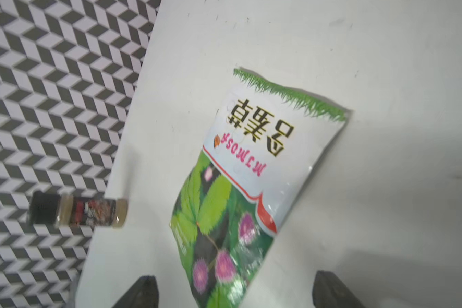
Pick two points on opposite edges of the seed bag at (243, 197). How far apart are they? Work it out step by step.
Physical span ≈ 14.2 cm
Endpoints: (197, 302), (292, 89)
Span in pixels = sqrt((292 - 197)^2 + (302 - 89)^2) = 233 px
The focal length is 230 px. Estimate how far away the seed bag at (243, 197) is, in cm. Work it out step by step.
Distance = focal length * physical span / span in pixels = 230 * 14.2 / 233 = 14.0 cm
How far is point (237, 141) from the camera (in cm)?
15.8
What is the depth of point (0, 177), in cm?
43.6
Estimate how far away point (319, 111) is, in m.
0.114
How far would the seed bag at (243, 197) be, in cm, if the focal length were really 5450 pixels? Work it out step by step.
Distance = focal length * physical span / span in pixels = 5450 * 14.2 / 233 = 332.1 cm
